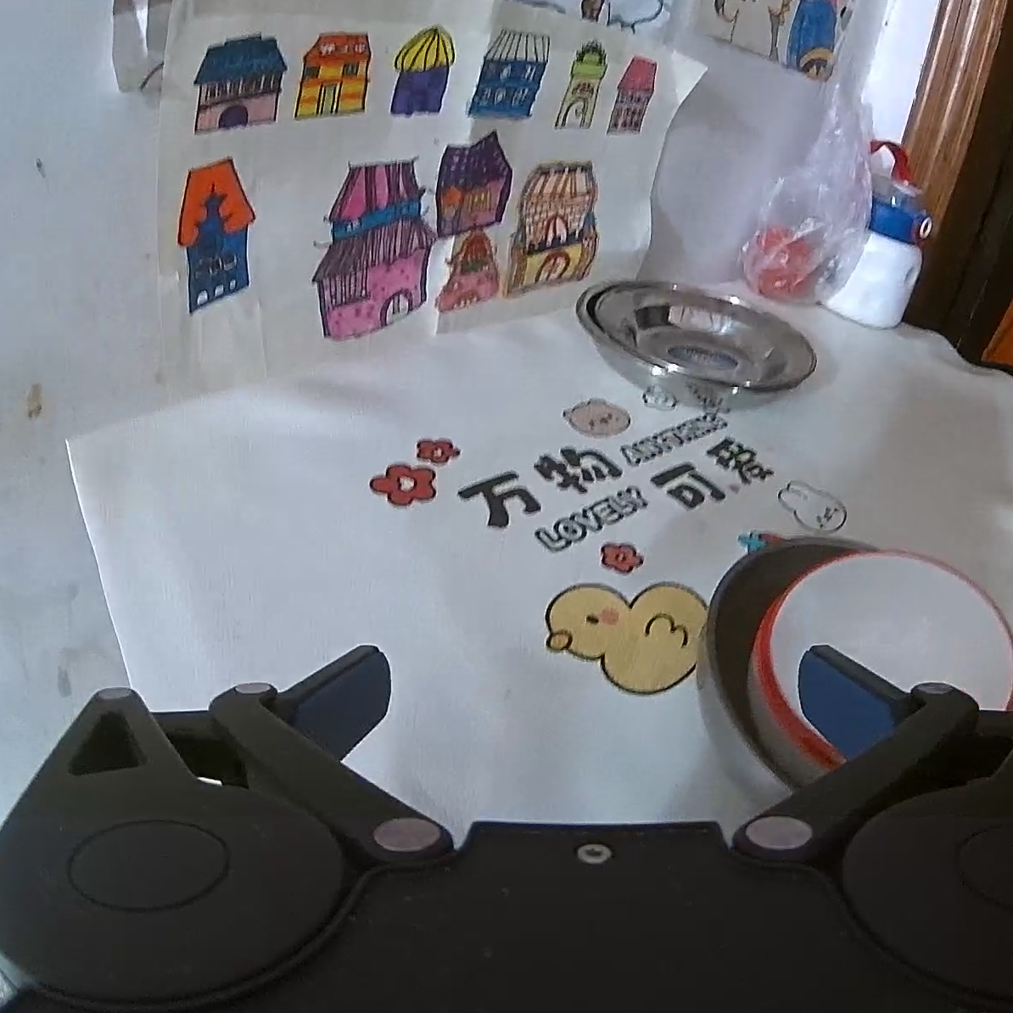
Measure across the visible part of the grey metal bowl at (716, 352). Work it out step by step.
Real size ≈ 15.4 cm
Edge pixels: (581, 323), (812, 372)
Apparent size = sqrt((812 - 581)^2 + (372 - 323)^2) = 236 px
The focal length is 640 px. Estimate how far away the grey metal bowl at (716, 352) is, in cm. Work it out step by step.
Depth = focal length * real size / apparent size = 640 * 15.4 / 236 = 41.8 cm
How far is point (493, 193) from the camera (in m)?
0.371
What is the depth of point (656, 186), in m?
0.471
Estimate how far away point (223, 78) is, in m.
0.213
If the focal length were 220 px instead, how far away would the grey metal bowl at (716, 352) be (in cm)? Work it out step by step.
Depth = focal length * real size / apparent size = 220 * 15.4 / 236 = 14.4 cm
